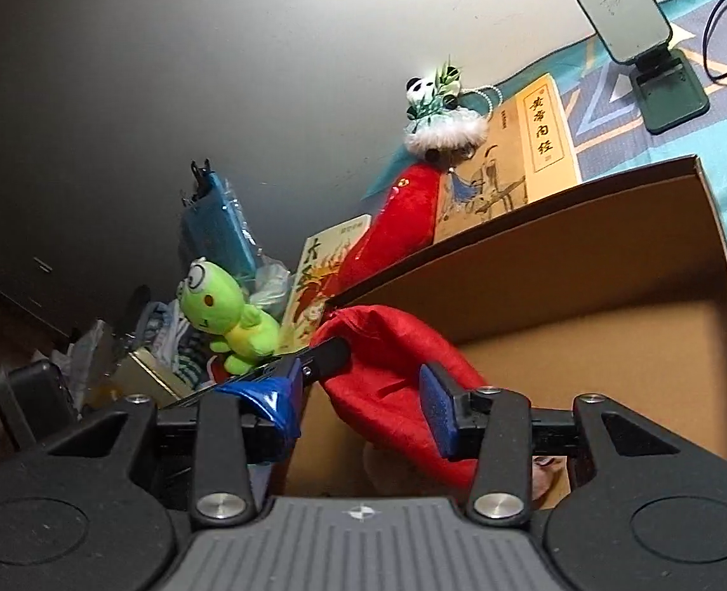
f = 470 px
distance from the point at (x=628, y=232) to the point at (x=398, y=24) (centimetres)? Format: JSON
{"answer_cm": 39.1}
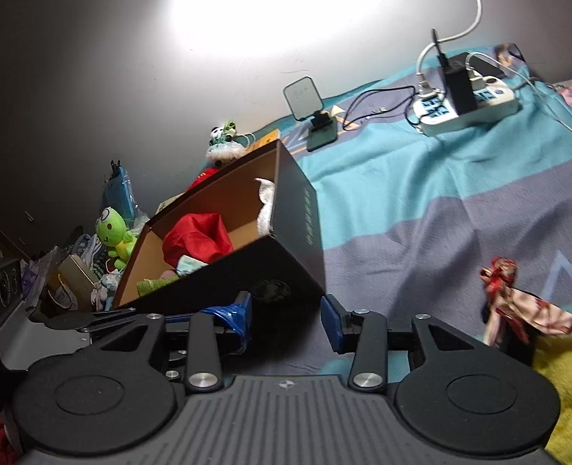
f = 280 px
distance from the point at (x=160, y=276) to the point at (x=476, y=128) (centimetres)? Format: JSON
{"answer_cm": 57.3}
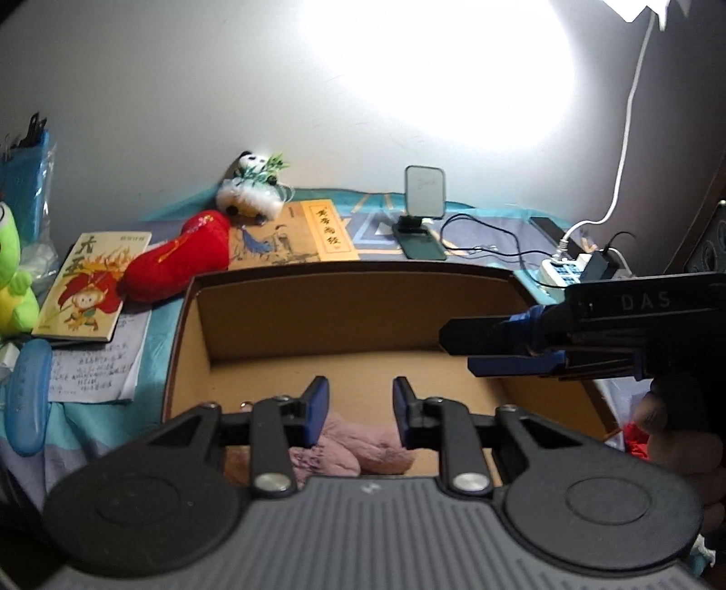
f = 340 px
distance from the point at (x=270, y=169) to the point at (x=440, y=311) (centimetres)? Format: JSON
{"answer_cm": 34.1}
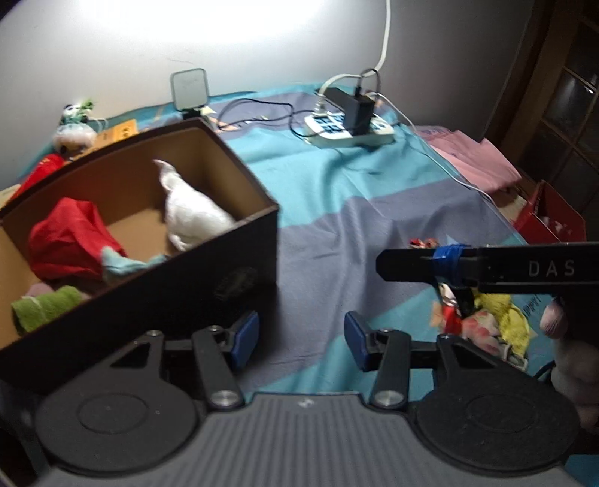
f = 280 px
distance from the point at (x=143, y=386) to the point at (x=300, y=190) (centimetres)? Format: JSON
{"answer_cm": 36.0}
